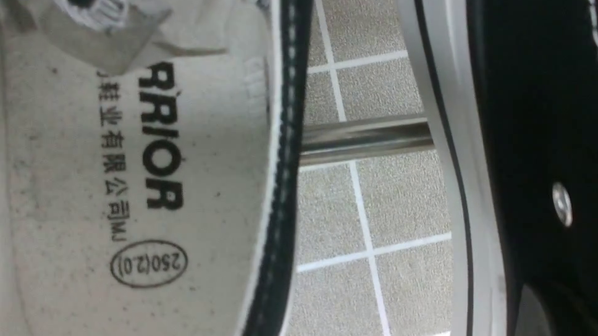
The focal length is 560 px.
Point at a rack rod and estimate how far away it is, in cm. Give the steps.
Location: (364, 138)
Edges: (362, 119), (367, 158)
Span in the image = √((367 - 362)² + (158 - 119)²) = 39 px
Physical span ≈ 1.7 cm
Distance = focal length · physical span / span in the image = 560 · 1.7 / 39 = 24.4 cm
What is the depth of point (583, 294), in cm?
10.4
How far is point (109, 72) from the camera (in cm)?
12.7
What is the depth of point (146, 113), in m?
0.128
